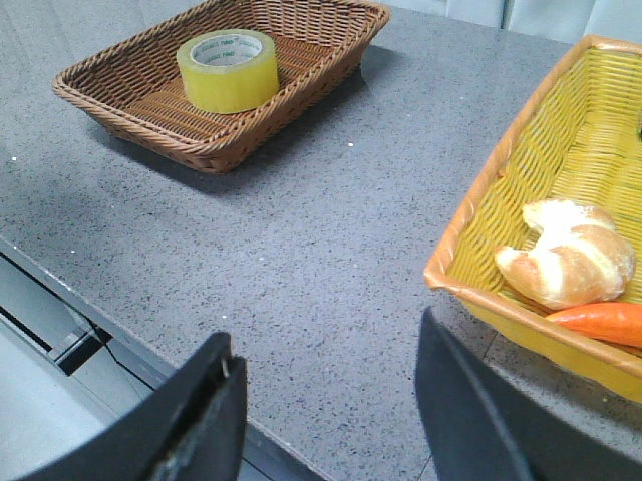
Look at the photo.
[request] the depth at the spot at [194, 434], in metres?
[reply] 0.08 metres
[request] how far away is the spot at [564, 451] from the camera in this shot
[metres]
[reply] 0.06 metres
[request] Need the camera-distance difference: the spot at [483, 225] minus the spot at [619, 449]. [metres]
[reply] 0.06 metres
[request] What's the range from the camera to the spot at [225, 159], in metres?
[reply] 0.47 metres
